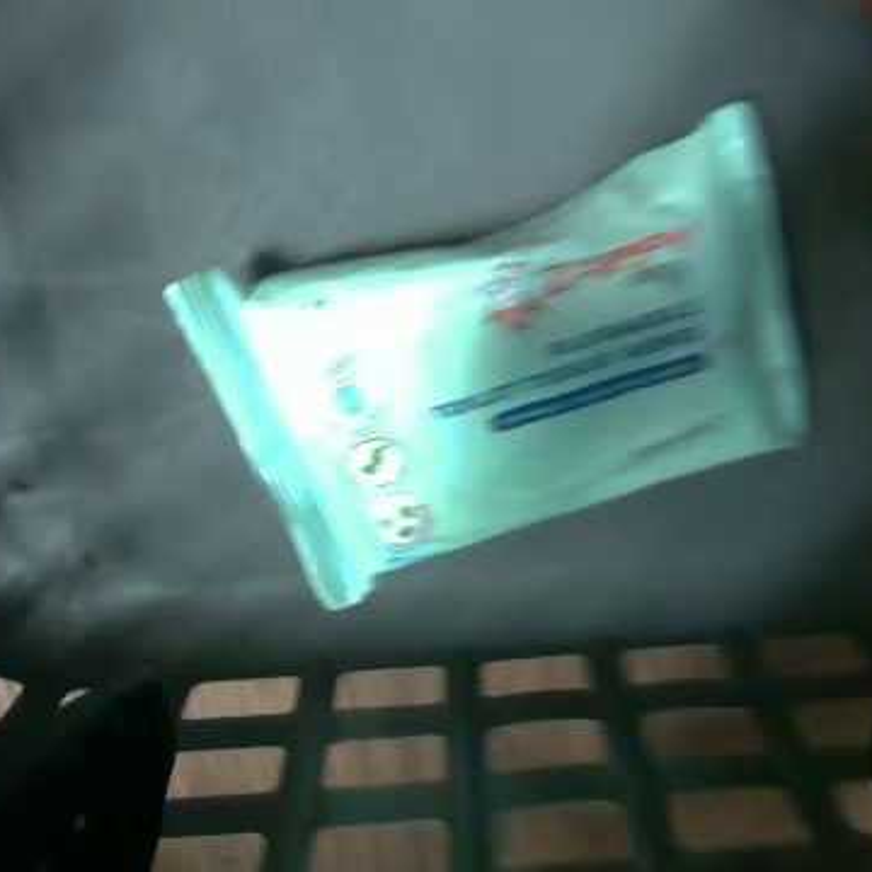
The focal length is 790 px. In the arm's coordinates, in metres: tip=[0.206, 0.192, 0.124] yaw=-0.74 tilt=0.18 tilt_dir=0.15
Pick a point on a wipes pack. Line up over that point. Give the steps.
Wipes pack: pixel (475, 386)
Where the gripper would land: (467, 467)
Gap right in the picture ~ 0.002 m
Gap up in the picture ~ 0.019 m
Picture right, in the arm's axes = (cos(yaw), sin(yaw)) = (cos(-0.74), sin(-0.74)) = (0.738, -0.674)
Picture up, in the arm's axes = (-sin(yaw), cos(yaw)) = (0.674, 0.738)
Move = gap right * picture right + gap up * picture up = 0.002 * (0.738, -0.674) + 0.019 * (0.674, 0.738) = (0.014, 0.013) m
New position = tip + move = (0.206, 0.192) + (0.014, 0.013) = (0.220, 0.205) m
Distance to move = sqrt(0.014**2 + 0.013**2) = 0.019 m
Already lined up (within 0.02 m)? 0.019 < 0.02, so yes
